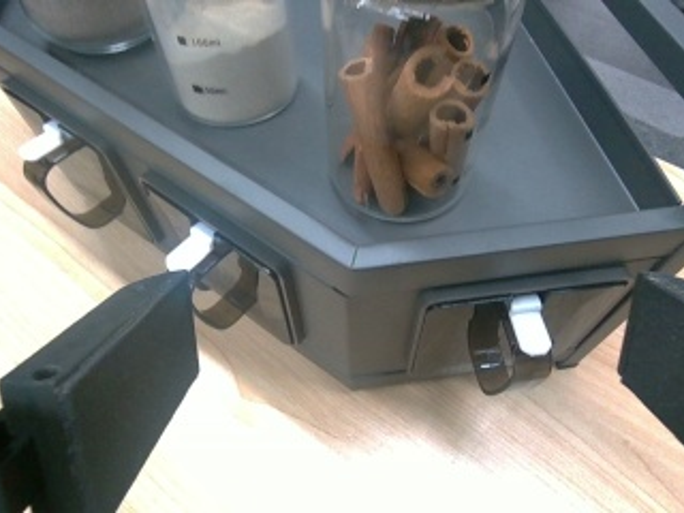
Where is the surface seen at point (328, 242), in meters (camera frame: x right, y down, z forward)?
(-0.004, -0.004, 0.143)

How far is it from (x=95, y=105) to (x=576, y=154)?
0.633 feet

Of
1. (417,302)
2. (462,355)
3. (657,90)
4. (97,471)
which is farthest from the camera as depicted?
(657,90)

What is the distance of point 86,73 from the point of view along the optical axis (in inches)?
8.90

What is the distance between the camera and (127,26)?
0.224 m

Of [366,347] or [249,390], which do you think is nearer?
[366,347]

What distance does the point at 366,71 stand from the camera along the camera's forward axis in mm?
128

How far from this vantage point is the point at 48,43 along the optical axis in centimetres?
23.7

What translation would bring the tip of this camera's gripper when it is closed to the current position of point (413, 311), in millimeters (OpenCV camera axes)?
(11, 13, 56)

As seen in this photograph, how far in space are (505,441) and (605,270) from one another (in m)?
0.113

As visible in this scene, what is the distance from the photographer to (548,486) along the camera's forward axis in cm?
21.7

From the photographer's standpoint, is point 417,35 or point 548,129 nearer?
point 417,35

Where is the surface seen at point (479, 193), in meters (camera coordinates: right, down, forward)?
(0.053, -0.024, 0.175)

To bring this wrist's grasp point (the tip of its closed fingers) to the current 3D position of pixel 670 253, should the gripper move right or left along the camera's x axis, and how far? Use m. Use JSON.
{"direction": "right", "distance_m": 0.099}

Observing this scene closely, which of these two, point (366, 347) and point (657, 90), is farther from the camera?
point (657, 90)

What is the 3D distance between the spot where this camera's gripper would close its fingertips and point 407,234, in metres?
0.056

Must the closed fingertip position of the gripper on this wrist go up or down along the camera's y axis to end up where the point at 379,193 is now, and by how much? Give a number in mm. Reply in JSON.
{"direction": "up", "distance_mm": 28}

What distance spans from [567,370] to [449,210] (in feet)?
0.461

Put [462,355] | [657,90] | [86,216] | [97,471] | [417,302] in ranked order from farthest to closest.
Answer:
[657,90], [86,216], [462,355], [417,302], [97,471]

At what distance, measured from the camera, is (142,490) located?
222 mm

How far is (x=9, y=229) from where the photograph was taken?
1.028 feet

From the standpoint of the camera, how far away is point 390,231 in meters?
0.166

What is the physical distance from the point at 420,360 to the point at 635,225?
9.9 cm

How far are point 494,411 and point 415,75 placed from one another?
18.1 cm

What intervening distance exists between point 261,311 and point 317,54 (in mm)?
128

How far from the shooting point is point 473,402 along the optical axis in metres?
0.240

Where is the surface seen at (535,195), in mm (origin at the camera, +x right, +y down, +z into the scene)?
(74, -23, 174)
